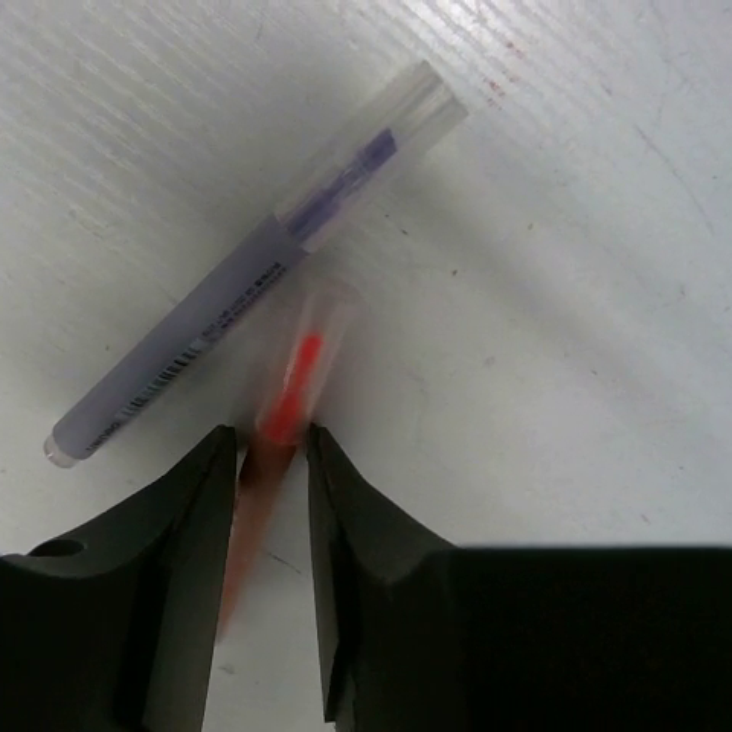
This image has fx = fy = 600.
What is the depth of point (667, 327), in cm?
13.1
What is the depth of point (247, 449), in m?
0.151
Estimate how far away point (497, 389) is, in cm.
14.0
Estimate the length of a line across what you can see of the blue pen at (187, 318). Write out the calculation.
Actual size ≈ 12.4 cm
Edges: (45, 449), (445, 84)
Size in pixels = sqrt((445 - 45)^2 + (449 - 84)^2) = 542 px
